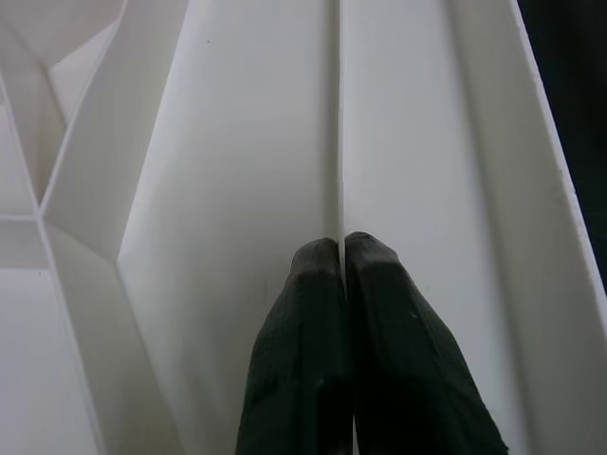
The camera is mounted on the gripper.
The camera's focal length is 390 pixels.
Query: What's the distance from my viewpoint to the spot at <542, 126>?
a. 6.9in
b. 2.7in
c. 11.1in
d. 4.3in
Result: d
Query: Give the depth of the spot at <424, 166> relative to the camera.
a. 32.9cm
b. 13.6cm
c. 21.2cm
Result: b
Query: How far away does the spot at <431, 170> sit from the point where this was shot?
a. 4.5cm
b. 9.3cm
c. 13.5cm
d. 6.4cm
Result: c
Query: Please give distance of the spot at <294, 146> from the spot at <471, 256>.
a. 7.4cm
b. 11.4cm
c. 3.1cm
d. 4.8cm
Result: a
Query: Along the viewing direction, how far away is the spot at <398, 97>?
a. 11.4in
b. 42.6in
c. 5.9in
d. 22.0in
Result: c
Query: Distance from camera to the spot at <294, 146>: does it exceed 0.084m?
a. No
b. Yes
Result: b
